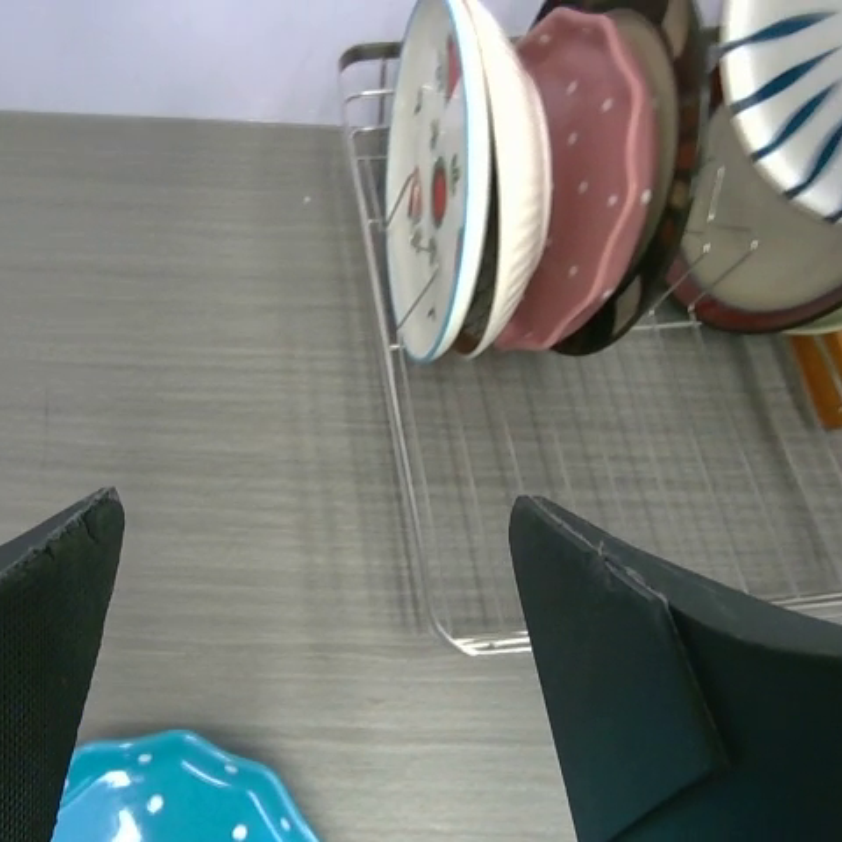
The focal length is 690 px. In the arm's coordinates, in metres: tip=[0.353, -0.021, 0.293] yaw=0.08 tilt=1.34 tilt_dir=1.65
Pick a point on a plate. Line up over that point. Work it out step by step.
Plate: pixel (164, 788)
Going straight down, the gripper lands at: (321, 672)
Offset right in the image ≈ -0.082 m
Offset up in the image ≈ -0.059 m
Image right, in the arm's axes = (cos(yaw), sin(yaw)) = (cos(0.08), sin(0.08)) = (0.997, 0.080)
Image up, in the arm's axes = (-sin(yaw), cos(yaw)) = (-0.080, 0.997)
Move = offset right × image right + offset up × image up = -0.082 × (0.997, 0.080) + (-0.059) × (-0.080, 0.997) = (-0.077, -0.065) m
Goal = tip + move = (0.353, -0.021) + (-0.077, -0.065) = (0.276, -0.086) m
Distance to move = √((-0.077)² + (-0.065)²) = 0.101 m
Lined up already (within 0.02 m)? 0.101 ≥ 0.02, so no
